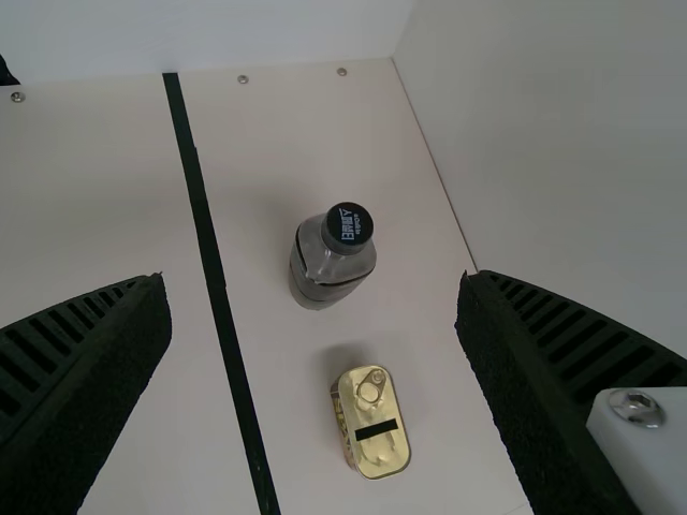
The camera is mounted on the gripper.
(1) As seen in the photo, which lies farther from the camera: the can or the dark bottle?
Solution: can
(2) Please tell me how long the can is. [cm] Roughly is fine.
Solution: 10
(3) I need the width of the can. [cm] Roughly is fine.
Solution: 6
